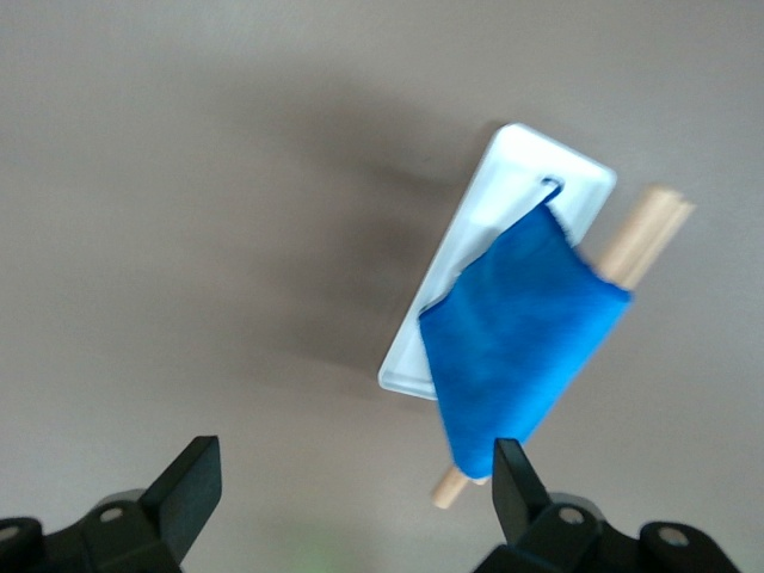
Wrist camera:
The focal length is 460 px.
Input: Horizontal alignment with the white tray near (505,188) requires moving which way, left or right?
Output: right
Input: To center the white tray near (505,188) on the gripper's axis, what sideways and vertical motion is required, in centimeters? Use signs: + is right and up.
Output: (10.1, 12.4)
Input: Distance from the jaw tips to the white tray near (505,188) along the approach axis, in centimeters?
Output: 20.0
